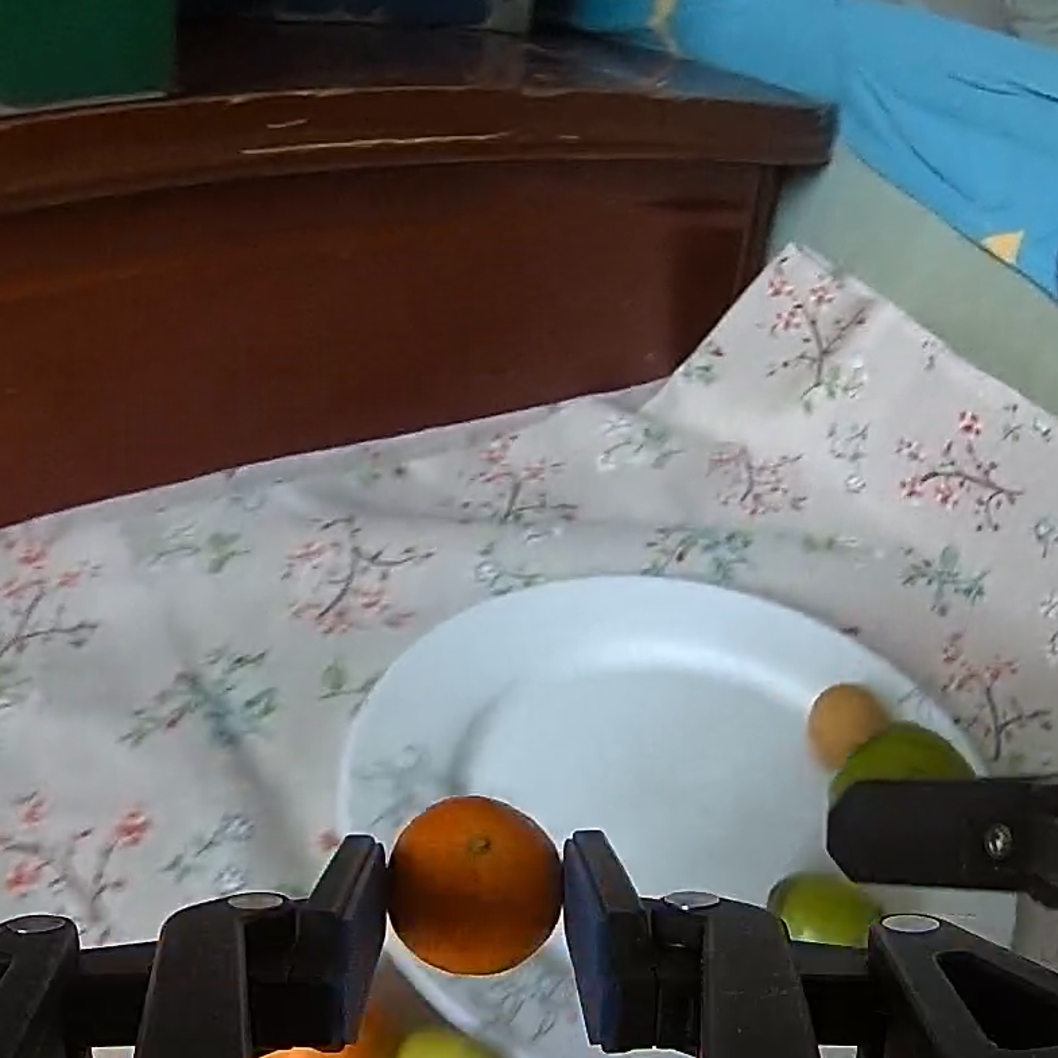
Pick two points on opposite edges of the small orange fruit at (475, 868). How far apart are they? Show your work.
Physical size ≈ 2.8 cm
Edge pixels: (475, 797), (475, 973)
Size in the image = 973 − 797 = 176 px
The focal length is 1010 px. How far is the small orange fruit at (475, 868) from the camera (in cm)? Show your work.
Depth = focal length × physical size / size in the image = 1010 × 2.8 / 176 = 16.1 cm
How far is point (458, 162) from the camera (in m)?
0.341
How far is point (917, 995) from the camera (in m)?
0.080
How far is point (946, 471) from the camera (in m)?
0.401
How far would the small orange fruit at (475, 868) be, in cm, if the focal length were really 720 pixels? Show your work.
Depth = focal length × physical size / size in the image = 720 × 2.8 / 176 = 11.5 cm
